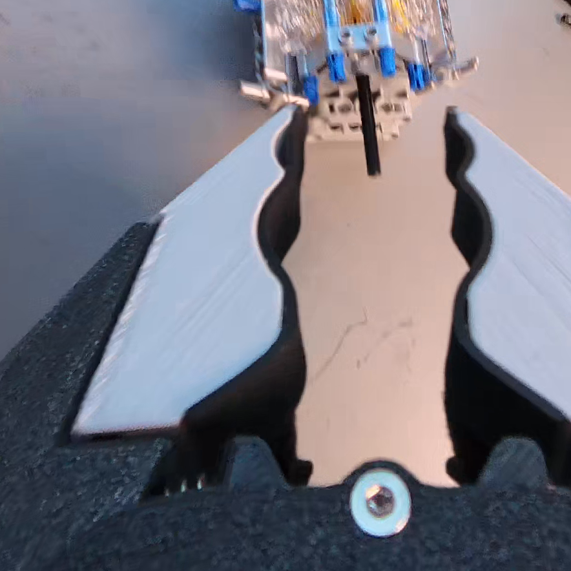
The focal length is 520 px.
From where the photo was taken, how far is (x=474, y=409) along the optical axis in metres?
0.08

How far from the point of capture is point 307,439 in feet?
0.64

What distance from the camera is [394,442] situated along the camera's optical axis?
0.650 ft

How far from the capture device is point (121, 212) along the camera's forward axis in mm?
197

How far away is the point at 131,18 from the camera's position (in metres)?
0.20

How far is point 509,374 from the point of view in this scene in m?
0.07

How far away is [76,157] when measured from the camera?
0.647 feet

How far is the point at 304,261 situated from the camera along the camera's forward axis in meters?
0.20

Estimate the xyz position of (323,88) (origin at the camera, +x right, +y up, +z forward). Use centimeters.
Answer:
(1.3, 6.7, 16.6)

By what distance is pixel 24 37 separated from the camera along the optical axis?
200 millimetres
